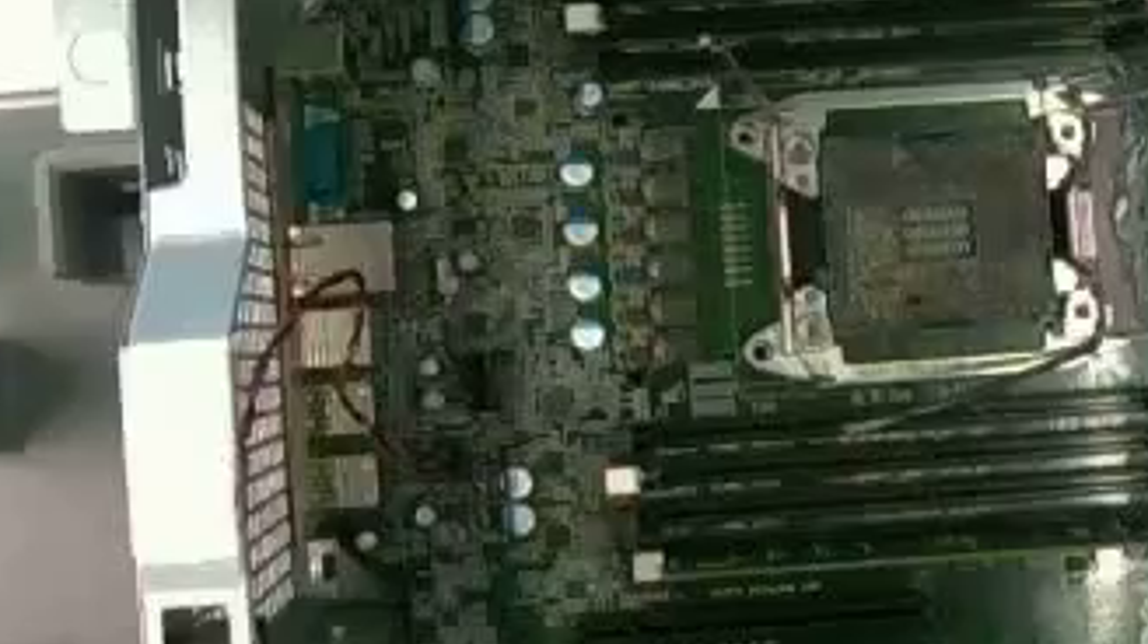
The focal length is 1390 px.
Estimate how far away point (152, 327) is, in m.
0.208
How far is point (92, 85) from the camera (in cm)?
22.3
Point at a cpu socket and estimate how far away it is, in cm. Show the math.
Location: (922, 211)
Edge pixels: (774, 243), (1075, 223)
Size in the image = √((1075 − 774)² + (243 − 223)²) = 302 px
Real size ≈ 7.8 cm
Distance from the camera = focal length × real size ÷ size in the image = 1390 × 7.8 ÷ 302 = 35.9 cm
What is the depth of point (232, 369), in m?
0.207
